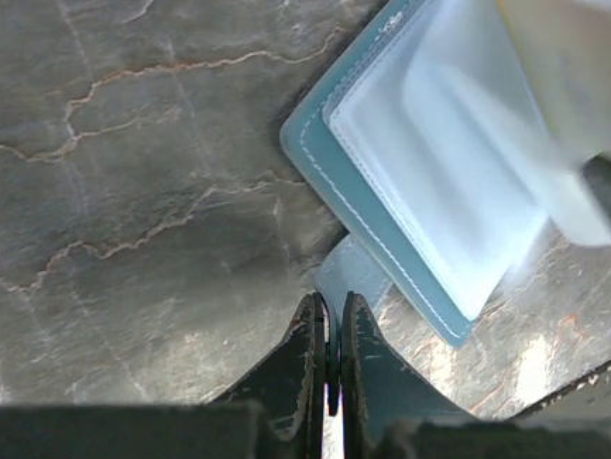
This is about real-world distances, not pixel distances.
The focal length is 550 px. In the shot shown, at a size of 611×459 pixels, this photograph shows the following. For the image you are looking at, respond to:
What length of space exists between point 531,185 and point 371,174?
0.238 ft

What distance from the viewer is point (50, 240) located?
12.2 centimetres

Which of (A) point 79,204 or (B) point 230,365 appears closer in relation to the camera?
(A) point 79,204

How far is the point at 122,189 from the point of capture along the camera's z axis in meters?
0.127

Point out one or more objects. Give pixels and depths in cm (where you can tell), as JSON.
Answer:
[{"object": "pale tan credit card", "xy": [575, 68]}, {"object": "slate-blue card holder", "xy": [448, 167], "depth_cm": 17.3}]

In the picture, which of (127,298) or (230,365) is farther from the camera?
(230,365)

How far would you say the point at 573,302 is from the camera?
0.250 meters

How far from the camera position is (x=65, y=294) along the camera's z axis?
0.127 metres

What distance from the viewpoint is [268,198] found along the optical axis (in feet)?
0.485

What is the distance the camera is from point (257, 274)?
15.3cm

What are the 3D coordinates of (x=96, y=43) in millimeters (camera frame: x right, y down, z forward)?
(-43, -38, 116)

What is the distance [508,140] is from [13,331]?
15.3 centimetres

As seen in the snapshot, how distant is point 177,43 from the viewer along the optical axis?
125 millimetres

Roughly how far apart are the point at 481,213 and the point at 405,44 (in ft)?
0.215

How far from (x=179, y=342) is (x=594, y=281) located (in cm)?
20.4

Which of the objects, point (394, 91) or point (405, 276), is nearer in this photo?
point (394, 91)

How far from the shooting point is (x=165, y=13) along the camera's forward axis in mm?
122

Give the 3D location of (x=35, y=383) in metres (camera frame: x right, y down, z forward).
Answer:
(-0.061, 0.035, 0.129)
